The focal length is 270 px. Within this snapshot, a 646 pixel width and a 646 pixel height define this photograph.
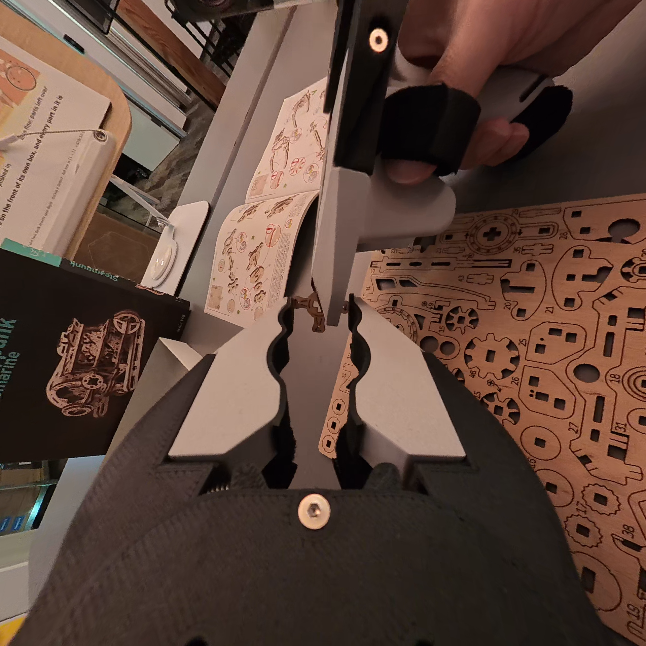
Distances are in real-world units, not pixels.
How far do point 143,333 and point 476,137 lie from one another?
0.354 m

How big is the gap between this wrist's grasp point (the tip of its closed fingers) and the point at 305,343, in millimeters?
72

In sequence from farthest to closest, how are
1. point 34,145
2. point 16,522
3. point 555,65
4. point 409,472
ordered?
point 16,522, point 34,145, point 555,65, point 409,472

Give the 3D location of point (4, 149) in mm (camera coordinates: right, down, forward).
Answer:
(-327, -178, 278)

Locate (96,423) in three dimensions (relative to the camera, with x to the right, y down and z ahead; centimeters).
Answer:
(-24.9, 11.1, 29.9)

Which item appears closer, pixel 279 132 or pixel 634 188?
pixel 634 188

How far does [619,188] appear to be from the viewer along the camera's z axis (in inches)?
4.87

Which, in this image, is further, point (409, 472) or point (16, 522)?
point (16, 522)

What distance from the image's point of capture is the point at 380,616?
0.039 m

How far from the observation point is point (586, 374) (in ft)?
0.369

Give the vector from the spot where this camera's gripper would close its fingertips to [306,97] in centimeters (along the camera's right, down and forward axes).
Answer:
(-1.9, -25.7, 17.3)

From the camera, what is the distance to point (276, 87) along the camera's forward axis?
392 millimetres

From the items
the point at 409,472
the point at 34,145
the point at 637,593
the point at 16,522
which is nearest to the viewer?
the point at 409,472

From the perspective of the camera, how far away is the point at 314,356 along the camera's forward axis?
0.677 ft

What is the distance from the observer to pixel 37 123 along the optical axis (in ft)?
0.939

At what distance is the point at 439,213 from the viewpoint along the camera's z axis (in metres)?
0.118

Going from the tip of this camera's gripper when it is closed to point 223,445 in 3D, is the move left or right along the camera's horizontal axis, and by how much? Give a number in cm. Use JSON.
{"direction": "left", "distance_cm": 2.3}

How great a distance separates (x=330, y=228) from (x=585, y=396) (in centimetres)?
12.4

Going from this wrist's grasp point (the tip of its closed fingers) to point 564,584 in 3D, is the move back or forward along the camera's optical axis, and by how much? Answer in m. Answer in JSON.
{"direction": "back", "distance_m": 0.108}

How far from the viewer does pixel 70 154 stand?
297mm

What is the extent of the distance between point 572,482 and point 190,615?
13.6 cm

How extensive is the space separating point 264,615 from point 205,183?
21.21 inches

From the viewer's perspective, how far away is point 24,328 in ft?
0.802

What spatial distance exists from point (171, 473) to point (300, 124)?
1.203ft

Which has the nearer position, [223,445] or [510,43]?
[223,445]

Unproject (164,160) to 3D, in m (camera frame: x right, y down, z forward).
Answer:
(-2.247, -2.290, 3.831)
